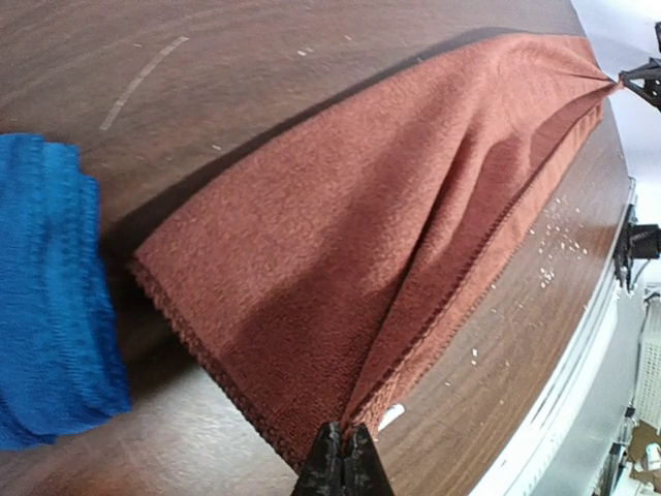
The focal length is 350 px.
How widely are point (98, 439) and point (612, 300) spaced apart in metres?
0.613

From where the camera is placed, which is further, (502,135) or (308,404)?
(502,135)

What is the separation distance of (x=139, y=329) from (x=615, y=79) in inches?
31.76

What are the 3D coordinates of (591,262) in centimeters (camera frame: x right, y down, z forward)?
(32.0, 0.6, 36.2)

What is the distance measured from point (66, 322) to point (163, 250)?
4.7 cm

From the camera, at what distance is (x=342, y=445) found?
0.270 ft

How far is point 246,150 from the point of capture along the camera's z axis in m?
0.139

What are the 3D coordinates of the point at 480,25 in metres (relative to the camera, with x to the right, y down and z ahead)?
(0.123, -0.202, 0.238)

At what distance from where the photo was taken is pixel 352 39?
167 millimetres

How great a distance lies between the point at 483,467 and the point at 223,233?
27.7 centimetres

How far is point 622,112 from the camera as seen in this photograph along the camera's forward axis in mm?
491

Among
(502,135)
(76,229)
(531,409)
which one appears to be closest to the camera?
(76,229)

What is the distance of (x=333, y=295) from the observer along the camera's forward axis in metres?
0.131

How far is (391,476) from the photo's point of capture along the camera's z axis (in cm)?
18.6

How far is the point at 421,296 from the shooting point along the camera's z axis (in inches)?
5.47

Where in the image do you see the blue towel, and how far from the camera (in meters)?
[46, 289], 0.065 meters

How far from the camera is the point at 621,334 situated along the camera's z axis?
18.76 inches

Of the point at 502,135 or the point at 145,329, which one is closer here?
the point at 145,329
